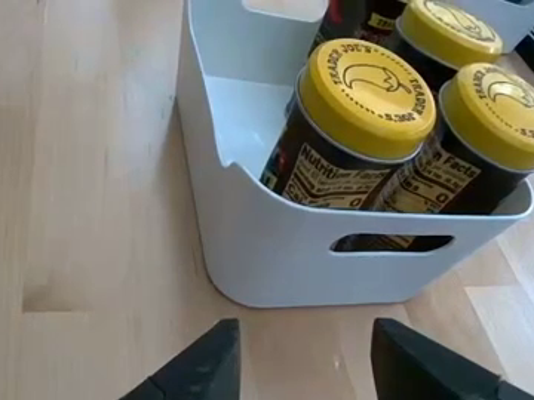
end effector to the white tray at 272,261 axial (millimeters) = 88
